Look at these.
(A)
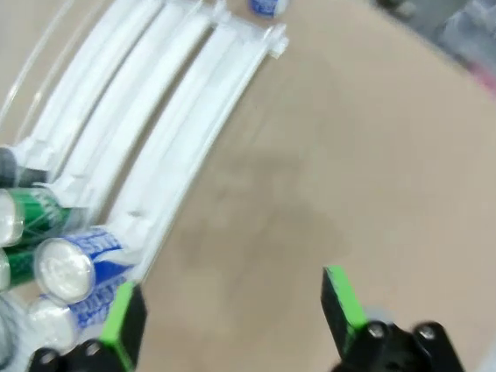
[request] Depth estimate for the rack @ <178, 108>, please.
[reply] Maybe 343 mm.
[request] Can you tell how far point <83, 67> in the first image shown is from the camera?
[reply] Maybe 344 mm.
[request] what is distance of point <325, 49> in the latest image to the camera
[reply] About 355 mm.
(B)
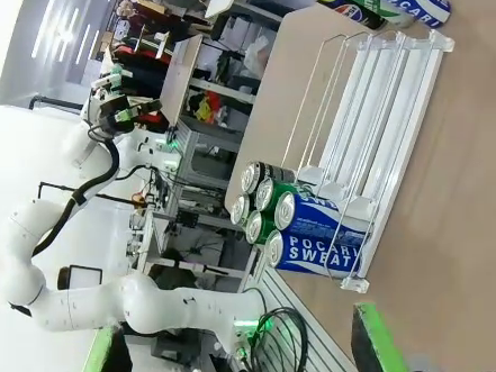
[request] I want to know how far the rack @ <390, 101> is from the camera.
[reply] 589 mm.
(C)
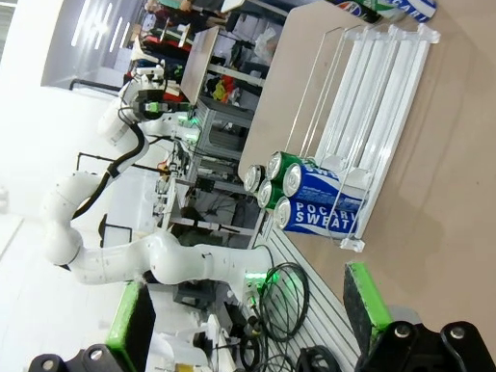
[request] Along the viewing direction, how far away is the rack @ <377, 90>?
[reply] 570 mm.
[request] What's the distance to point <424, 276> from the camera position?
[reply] Depth: 419 mm.
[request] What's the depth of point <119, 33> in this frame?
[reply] Close to 5172 mm.
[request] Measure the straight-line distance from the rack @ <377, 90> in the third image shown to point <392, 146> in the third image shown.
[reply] The distance is about 119 mm.
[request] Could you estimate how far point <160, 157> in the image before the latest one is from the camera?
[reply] Point <160, 157> in the image before the latest one sits about 2805 mm away.
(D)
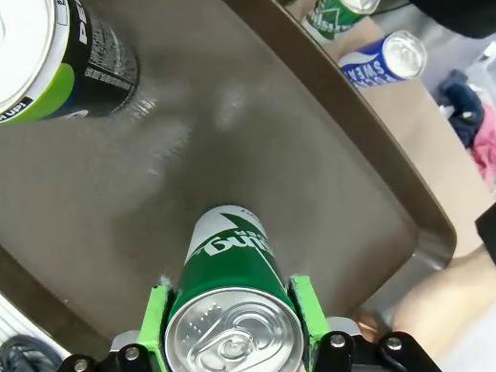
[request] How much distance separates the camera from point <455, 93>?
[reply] Looks like 1274 mm.
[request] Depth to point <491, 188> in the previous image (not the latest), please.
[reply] Roughly 346 mm from the viewpoint.
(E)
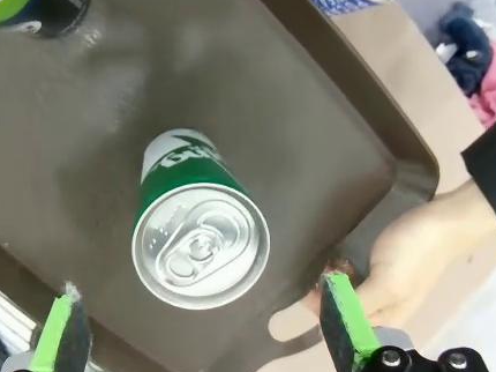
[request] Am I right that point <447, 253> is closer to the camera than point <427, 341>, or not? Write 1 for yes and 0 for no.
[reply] 1
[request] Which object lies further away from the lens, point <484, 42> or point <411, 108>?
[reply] point <484, 42>
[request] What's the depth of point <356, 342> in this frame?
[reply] It's roughly 105 mm from the lens.
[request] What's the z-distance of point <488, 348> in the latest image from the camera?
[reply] 1456 mm or so.
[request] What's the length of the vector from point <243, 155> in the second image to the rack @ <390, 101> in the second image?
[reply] Somewhere around 603 mm.
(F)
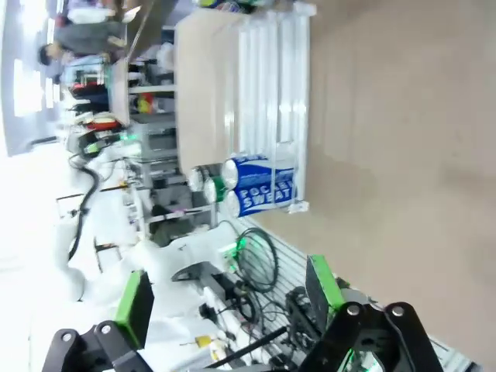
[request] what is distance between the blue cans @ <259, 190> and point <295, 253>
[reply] About 403 mm, straight-line.
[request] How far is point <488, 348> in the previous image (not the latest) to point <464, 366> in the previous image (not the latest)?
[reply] I'd say 1779 mm.
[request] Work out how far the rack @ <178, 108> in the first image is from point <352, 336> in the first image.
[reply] Estimated: 306 mm.
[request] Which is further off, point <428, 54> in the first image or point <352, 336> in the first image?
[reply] I think point <428, 54> in the first image.
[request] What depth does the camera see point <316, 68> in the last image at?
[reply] I'd say 439 mm.
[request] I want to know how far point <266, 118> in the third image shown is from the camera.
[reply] 1057 mm from the camera.
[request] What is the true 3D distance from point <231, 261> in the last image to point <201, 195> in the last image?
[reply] Around 2320 mm.
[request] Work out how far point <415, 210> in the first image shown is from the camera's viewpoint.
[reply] Somewhere near 347 mm.
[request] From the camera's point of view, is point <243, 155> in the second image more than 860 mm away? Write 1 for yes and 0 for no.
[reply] 1
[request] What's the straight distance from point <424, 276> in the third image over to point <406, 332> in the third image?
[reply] Approximately 385 mm.
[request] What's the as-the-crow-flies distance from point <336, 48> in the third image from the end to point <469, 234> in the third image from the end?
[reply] The distance is about 378 mm.
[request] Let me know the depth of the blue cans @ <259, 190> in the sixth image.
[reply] That's 486 mm.
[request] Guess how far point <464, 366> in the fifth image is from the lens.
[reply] Its depth is about 90 mm.
